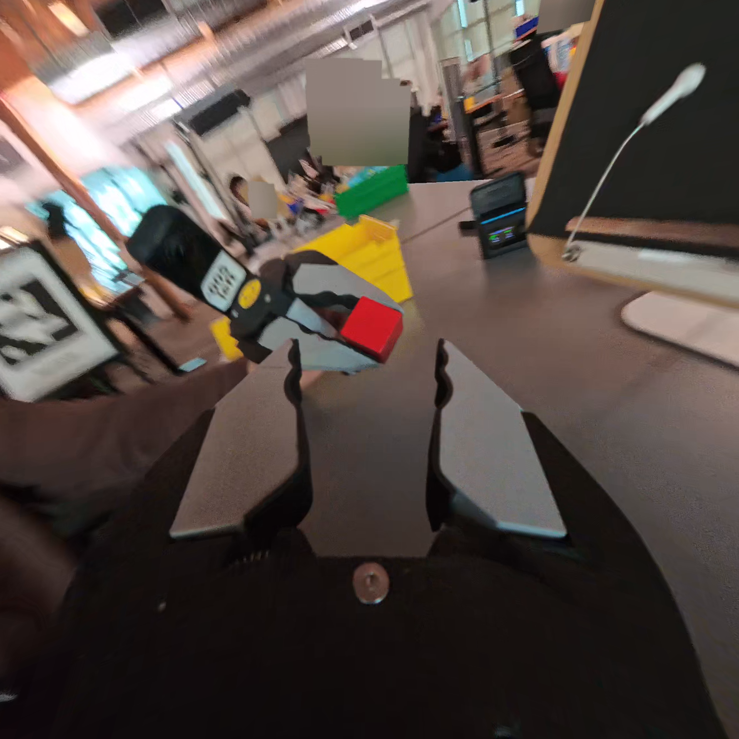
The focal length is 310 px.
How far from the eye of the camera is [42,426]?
0.35m

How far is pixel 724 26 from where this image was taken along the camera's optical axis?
0.479 ft

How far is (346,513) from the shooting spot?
0.23 meters

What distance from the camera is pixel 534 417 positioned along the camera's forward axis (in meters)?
0.09

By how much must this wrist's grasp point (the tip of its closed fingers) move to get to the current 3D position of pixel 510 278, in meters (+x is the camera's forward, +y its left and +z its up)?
(0.241, -0.180, 0.102)

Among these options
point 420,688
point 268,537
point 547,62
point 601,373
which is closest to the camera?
point 420,688

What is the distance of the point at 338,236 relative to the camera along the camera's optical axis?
1.909ft

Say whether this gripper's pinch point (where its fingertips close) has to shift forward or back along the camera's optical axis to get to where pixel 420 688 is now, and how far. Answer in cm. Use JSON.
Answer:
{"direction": "back", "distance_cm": 11.3}

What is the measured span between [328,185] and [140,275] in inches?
100.93

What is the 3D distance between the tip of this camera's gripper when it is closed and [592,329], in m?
0.23

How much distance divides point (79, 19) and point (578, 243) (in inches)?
216.90

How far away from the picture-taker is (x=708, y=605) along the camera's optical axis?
129 mm

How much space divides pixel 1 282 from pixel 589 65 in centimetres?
99.8

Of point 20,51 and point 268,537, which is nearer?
point 268,537

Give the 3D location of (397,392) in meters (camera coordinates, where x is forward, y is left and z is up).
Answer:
(0.315, -0.028, -0.023)

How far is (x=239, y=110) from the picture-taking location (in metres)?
1.40

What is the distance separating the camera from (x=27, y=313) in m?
0.65

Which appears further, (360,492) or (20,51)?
(20,51)

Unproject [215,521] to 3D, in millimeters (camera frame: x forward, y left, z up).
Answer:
(62, 31, -30)

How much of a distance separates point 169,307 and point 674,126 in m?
5.44

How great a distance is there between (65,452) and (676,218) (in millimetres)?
556

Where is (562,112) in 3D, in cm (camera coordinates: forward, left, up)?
(22.7, -14.2, 18.8)

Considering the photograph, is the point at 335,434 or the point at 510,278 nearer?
the point at 335,434

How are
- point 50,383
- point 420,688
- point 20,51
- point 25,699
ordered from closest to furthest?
point 420,688
point 25,699
point 50,383
point 20,51

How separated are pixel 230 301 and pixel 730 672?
13.33 inches

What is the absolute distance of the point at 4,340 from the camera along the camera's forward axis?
0.64m

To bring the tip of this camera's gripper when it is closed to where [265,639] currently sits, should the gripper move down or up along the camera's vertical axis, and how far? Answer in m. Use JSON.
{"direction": "down", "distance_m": 0.052}
